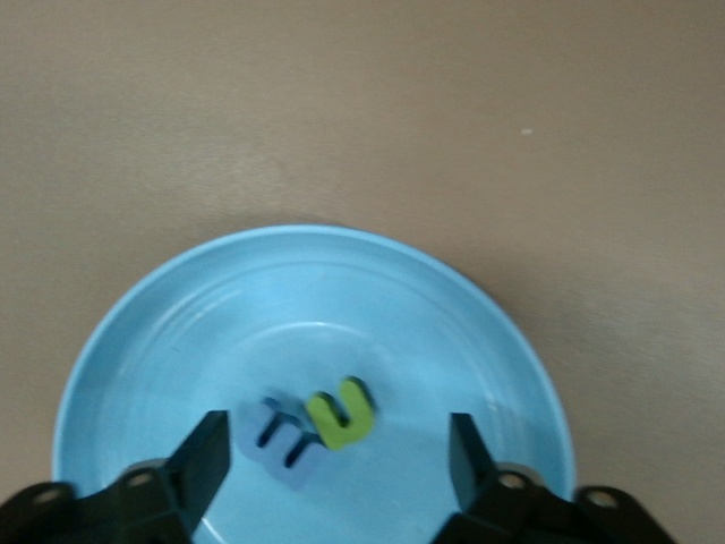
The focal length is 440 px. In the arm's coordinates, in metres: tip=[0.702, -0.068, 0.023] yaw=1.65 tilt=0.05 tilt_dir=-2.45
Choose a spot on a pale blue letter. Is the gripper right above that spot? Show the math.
Pale blue letter: at (274, 435)
Spot straight below the gripper: (341, 427)
Offset right in the picture ~ -0.028 m
Offset up in the picture ~ -0.004 m
Picture right, in the arm's axes = (cos(yaw), sin(yaw)) = (cos(1.65), sin(1.65)) = (-0.079, 0.997)
Picture up, in the arm's axes = (-sin(yaw), cos(yaw)) = (-0.997, -0.079)
Move = offset right * picture right + offset up * picture up = -0.028 * (-0.079, 0.997) + (-0.004) * (-0.997, -0.079) = (0.006, -0.028) m
New position = tip + move = (0.702, -0.068) + (0.006, -0.028) = (0.708, -0.096) m
Distance to move = sqrt(0.006**2 + (-0.028)**2) = 0.029 m
Lined up (within 0.02 m)? 0.029 >= 0.02, so no
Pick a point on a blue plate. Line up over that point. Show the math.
Blue plate: at (148, 341)
Spot straight below the gripper: (341, 427)
Offset right in the picture ~ -0.077 m
Offset up in the picture ~ 0.037 m
Picture right, in the arm's axes = (cos(yaw), sin(yaw)) = (cos(1.65), sin(1.65)) = (-0.079, 0.997)
Picture up, in the arm's axes = (-sin(yaw), cos(yaw)) = (-0.997, -0.079)
Move = offset right * picture right + offset up * picture up = -0.077 * (-0.079, 0.997) + 0.037 * (-0.997, -0.079) = (-0.031, -0.080) m
New position = tip + move = (0.702, -0.068) + (-0.031, -0.080) = (0.671, -0.148) m
Distance to move = sqrt((-0.031)**2 + (-0.080)**2) = 0.086 m
Lined up to begin with (within 0.02 m)? 0.086 >= 0.02, so no
